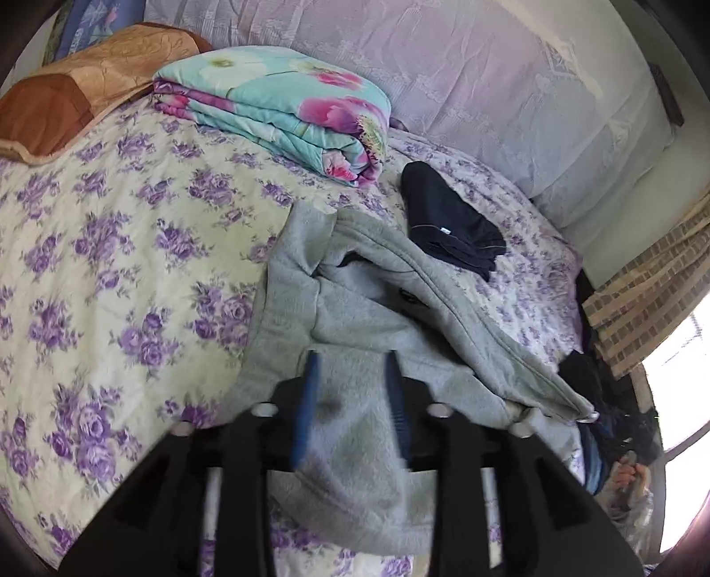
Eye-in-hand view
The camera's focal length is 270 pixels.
<question>Estimate the distance between the camera and the spot at pixel (374,325).</question>
<answer>about 27.2 cm</answer>
<question>Find the difference in distance from the camera, the spot at pixel (531,142) versus the spot at pixel (273,316).</question>
<answer>about 41.7 cm</answer>
<question>is the spot at pixel (246,488) closer than 7 cm to the camera
Yes or no?</question>
<answer>yes</answer>
<question>How much distance separates the camera from the spot at pixel (126,370)?</question>
<answer>about 14.0 cm</answer>
<question>How far is the spot at pixel (141,161) beyond the spot at pixel (143,423) as seen from the camera?</question>
<answer>about 11.0 cm</answer>
<question>How far is the spot at pixel (143,423) to the spot at pixel (126,370)?</question>
<answer>about 4.1 cm</answer>
